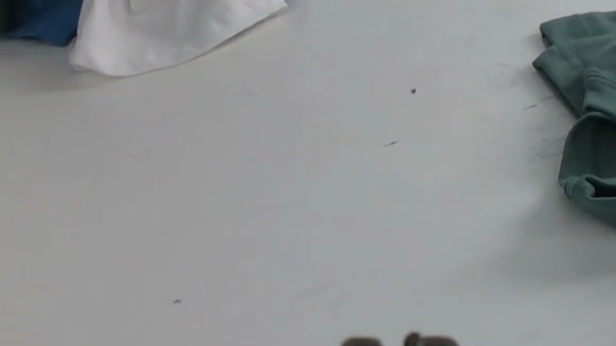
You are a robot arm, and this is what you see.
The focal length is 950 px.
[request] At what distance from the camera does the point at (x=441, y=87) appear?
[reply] approx. 543mm
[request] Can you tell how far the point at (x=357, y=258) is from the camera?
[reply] approx. 453mm
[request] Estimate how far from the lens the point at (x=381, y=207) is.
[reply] approx. 476mm
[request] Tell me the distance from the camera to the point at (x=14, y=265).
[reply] approx. 506mm
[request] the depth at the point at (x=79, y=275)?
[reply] approx. 489mm
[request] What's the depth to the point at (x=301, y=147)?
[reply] approx. 528mm
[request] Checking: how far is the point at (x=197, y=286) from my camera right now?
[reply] approx. 464mm
